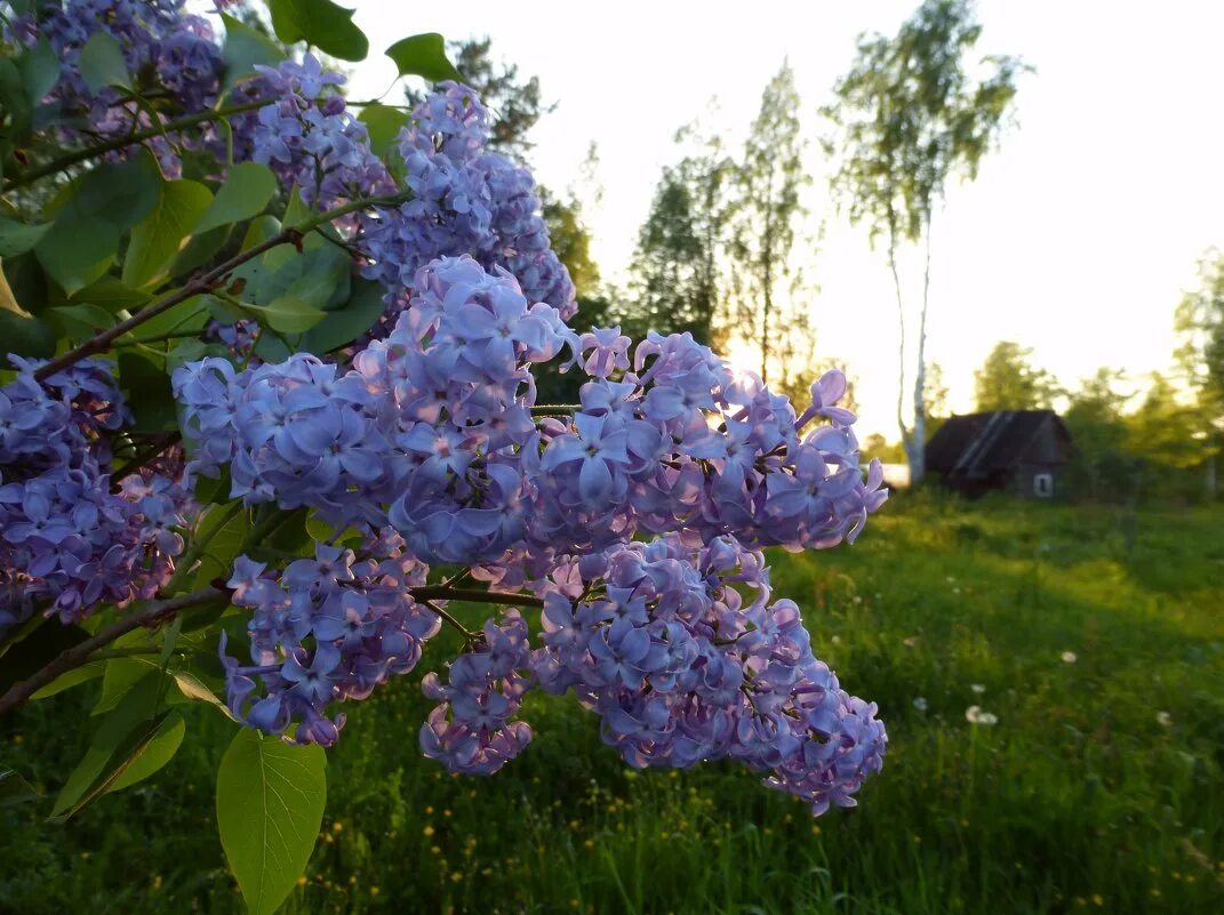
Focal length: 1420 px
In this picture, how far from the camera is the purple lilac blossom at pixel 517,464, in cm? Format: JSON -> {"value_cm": 36.6}
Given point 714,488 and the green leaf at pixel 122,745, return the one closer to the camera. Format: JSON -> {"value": "point 714,488"}
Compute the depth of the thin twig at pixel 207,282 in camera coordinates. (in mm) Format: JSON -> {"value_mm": 467}
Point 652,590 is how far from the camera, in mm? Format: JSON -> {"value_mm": 414}
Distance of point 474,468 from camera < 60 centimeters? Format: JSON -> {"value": true}
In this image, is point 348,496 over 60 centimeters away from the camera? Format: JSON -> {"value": false}
